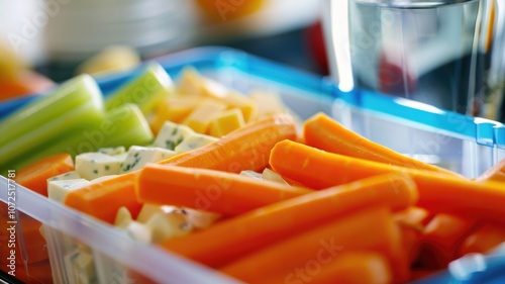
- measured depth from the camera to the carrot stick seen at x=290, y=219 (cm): 35.9
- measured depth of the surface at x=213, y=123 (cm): 45.5
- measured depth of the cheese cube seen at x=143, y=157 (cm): 42.4
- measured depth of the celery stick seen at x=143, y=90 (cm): 50.4
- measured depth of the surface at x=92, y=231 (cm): 36.2
